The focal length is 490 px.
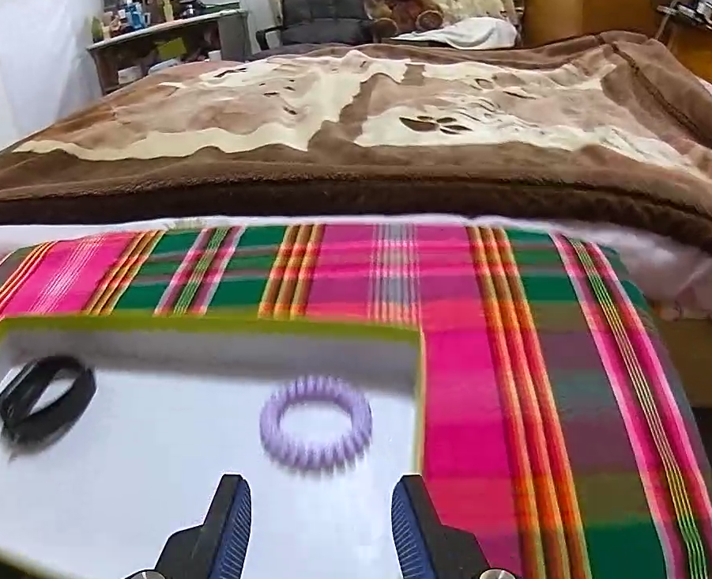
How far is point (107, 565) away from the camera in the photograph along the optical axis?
0.533 ft

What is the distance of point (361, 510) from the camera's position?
0.19m

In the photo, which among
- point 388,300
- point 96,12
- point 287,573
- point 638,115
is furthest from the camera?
point 96,12

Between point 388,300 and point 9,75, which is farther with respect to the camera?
point 9,75

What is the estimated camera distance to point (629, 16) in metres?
1.45

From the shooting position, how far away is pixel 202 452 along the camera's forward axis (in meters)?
0.21

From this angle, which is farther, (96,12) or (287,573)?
(96,12)

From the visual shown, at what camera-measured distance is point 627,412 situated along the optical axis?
0.22 meters

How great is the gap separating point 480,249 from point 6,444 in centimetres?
33.8

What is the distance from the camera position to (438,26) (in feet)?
7.08

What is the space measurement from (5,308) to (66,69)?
214.6cm

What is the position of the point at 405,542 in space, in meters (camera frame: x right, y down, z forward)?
(0.012, 0.055, 0.096)

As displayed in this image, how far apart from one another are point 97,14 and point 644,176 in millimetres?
2650

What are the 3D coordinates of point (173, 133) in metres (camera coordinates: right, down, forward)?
(-0.336, -0.307, 0.847)

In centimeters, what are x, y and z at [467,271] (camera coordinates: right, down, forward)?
(7.5, -1.3, 32.6)

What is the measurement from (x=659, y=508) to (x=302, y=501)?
0.17 metres

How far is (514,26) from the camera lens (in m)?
2.16

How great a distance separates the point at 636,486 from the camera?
186 millimetres

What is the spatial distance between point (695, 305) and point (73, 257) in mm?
664

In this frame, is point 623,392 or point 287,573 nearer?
point 287,573

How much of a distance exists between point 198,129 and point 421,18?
1.76m

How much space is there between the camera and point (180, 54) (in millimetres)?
2236

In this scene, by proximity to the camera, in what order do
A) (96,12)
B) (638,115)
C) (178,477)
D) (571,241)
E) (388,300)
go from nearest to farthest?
(178,477) → (388,300) → (571,241) → (638,115) → (96,12)
